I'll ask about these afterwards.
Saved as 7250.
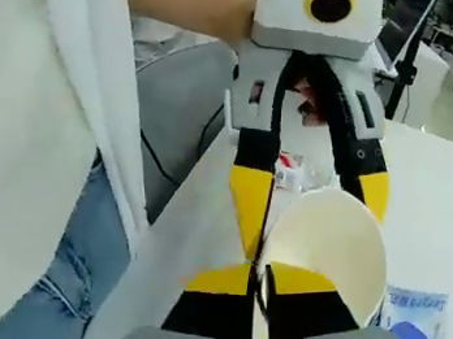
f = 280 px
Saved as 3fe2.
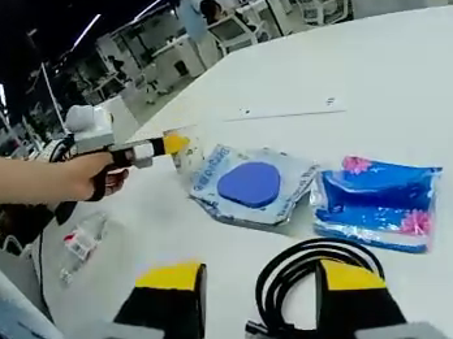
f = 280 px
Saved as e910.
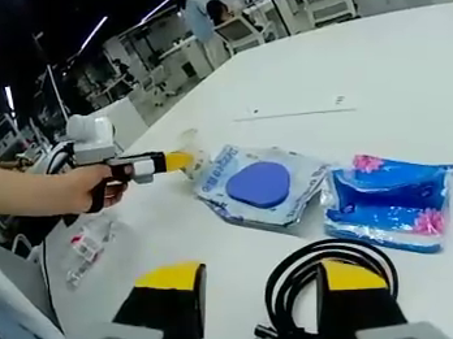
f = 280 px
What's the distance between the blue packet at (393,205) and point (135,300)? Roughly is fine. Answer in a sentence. My estimate is 250 millimeters.
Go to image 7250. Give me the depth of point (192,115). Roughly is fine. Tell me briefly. 529 millimeters.
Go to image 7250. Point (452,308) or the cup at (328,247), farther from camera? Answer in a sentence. Point (452,308) is the farther one.
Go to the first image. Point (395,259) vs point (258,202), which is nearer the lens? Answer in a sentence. I'd say point (258,202).
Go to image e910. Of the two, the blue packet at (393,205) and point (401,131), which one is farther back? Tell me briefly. Looks like point (401,131).
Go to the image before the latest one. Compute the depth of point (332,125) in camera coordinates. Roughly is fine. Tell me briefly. Approximately 411 millimeters.
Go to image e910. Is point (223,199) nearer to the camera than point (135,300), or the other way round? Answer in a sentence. It's point (135,300).
